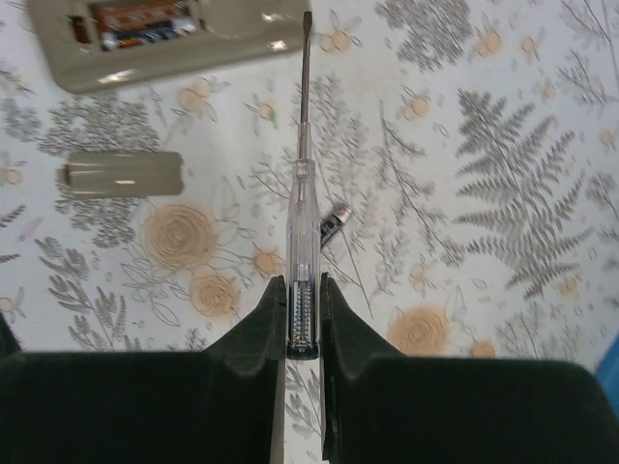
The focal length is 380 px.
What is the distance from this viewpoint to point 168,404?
32 millimetres

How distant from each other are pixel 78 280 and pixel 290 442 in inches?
6.89

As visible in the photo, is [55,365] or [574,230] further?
[574,230]

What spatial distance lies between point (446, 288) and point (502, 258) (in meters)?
0.045

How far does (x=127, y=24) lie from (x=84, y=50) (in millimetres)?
23

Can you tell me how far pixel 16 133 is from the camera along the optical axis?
195 millimetres

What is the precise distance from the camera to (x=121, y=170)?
0.667ft

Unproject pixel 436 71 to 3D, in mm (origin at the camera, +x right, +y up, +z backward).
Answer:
(76, 99, -227)

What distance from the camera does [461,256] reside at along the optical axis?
0.842 ft

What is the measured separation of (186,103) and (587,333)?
329mm

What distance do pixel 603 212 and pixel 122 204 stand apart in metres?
0.320

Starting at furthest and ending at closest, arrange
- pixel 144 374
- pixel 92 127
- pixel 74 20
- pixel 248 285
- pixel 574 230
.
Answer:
1. pixel 574 230
2. pixel 248 285
3. pixel 92 127
4. pixel 74 20
5. pixel 144 374

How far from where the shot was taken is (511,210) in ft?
0.839

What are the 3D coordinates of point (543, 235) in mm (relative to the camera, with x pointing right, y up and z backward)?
(164, 1, -264)

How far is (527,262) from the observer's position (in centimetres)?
26.7

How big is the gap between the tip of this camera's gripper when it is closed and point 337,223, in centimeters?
9.3

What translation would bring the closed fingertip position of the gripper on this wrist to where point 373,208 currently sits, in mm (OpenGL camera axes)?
(41, 37, -89)

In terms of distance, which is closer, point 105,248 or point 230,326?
point 105,248

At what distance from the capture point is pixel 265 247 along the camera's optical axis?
23.2 centimetres

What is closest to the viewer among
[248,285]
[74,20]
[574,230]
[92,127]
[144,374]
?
[144,374]

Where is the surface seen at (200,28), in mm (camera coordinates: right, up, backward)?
(-53, 101, -183)

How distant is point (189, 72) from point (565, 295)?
29.6cm

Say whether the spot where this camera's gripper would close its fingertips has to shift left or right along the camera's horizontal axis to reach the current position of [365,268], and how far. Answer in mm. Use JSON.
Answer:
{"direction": "right", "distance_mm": 37}

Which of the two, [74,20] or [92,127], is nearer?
[74,20]

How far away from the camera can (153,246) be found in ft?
0.721

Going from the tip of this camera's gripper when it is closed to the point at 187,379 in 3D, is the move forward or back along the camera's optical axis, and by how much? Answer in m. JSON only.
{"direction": "back", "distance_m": 0.115}

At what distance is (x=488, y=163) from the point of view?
0.245m
